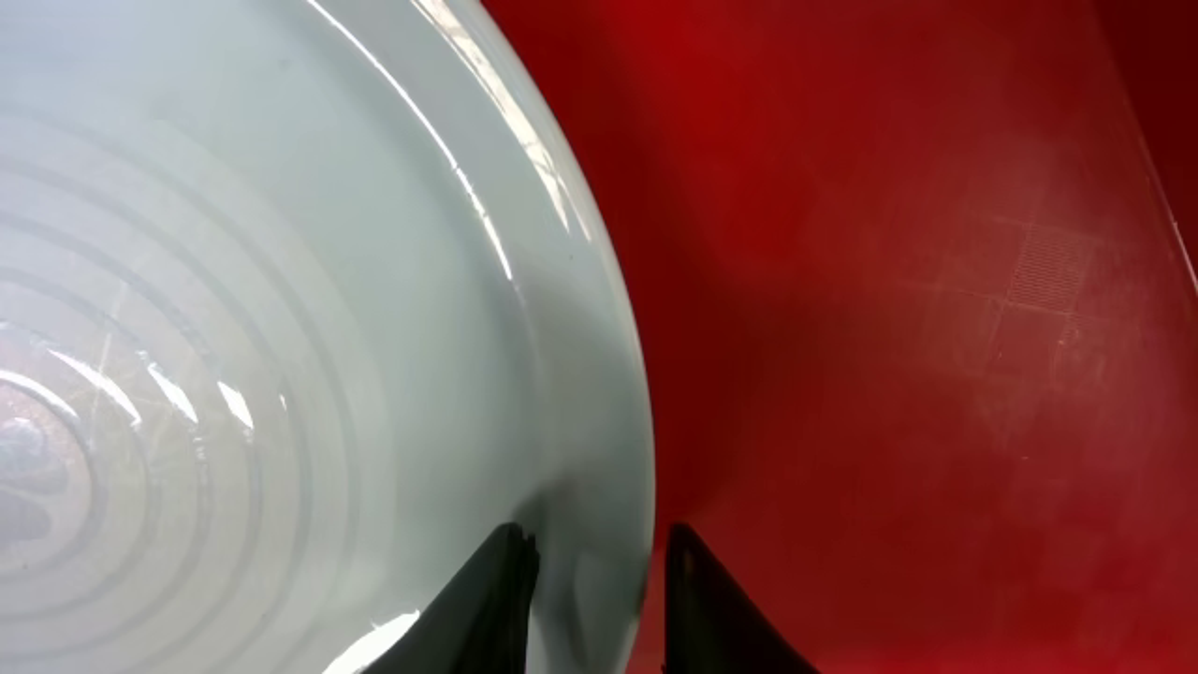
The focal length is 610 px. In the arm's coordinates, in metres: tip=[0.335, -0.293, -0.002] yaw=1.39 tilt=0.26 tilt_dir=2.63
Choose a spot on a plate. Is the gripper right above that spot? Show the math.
Plate: pixel (322, 373)
Where the gripper would land: (594, 554)
Error right in the picture ≈ -0.040 m
Error up in the picture ≈ 0.029 m
Picture right, in the arm's axes = (cos(yaw), sin(yaw)) = (cos(1.39), sin(1.39)) = (0.180, 0.984)
Picture up, in the arm's axes = (-sin(yaw), cos(yaw)) = (-0.984, 0.180)
Move = error right · picture right + error up · picture up = -0.040 · (0.180, 0.984) + 0.029 · (-0.984, 0.180) = (-0.036, -0.034) m
Target = tip + move = (0.335, -0.293) + (-0.036, -0.034) = (0.299, -0.327) m
Length of the move = √((-0.036)² + (-0.034)²) = 0.050 m
Lined up (within 0.02 m)? 0.050 ≥ 0.02, so no
